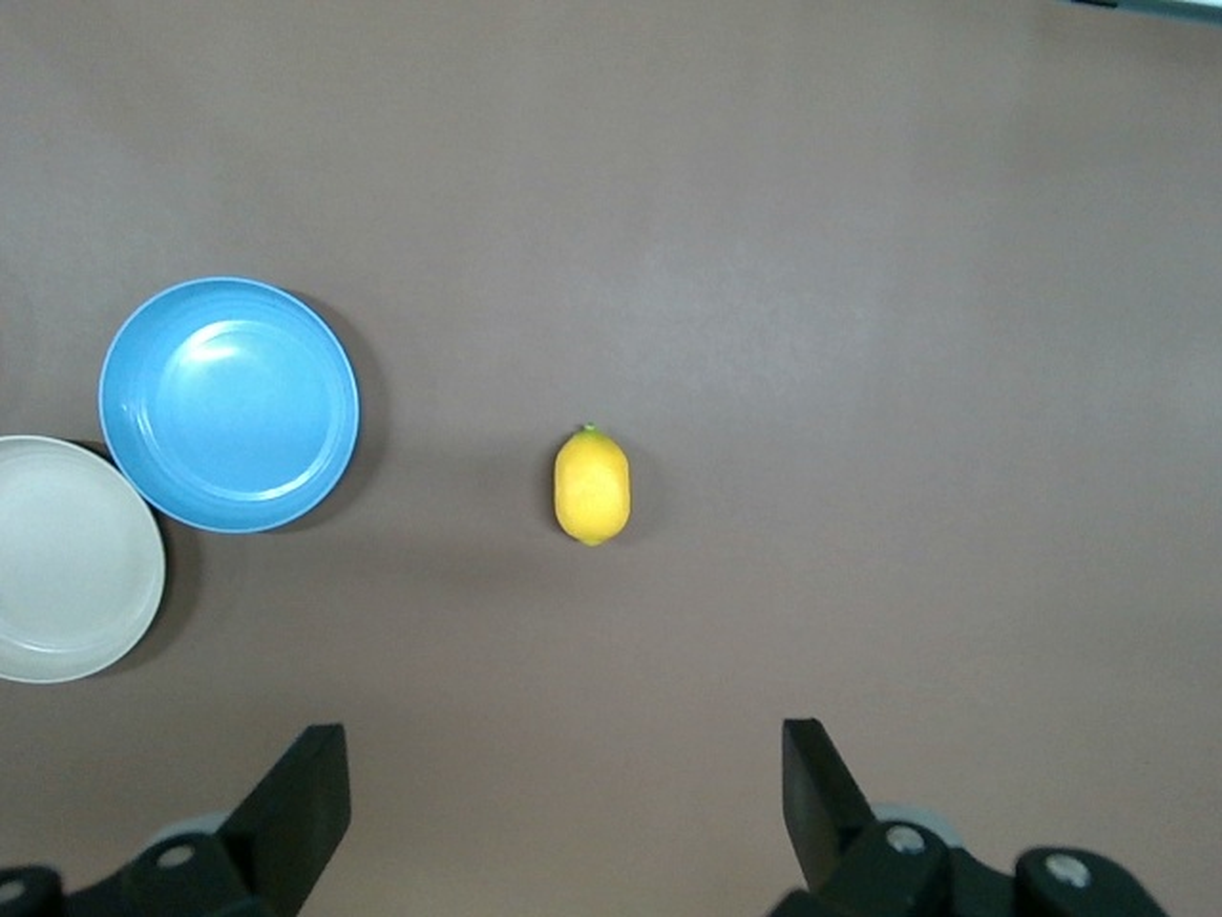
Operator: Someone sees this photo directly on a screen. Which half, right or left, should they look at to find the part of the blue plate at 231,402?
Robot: Left.
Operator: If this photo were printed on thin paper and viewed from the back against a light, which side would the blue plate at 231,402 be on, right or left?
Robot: Right.
